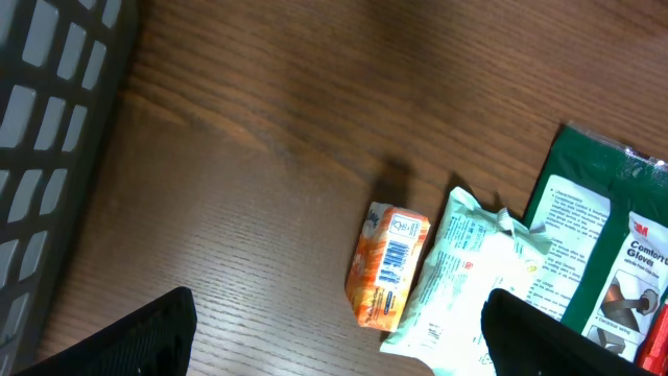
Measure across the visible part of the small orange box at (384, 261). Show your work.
Real size ≈ 7.4 cm
Opposite edges: (365, 326), (401, 209)
Size in pixels = √((401 − 365)² + (326 − 209)²) = 122 px
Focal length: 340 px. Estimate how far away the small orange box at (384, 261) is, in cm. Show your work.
Distance from the camera = focal length × real size / size in pixels = 340 × 7.4 / 122 = 20.6 cm
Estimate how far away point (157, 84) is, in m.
0.238
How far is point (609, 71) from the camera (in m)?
0.272
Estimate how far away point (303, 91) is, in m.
0.248
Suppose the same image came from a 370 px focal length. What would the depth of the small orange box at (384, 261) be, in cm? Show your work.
Distance from the camera = focal length × real size / size in pixels = 370 × 7.4 / 122 = 22.4 cm
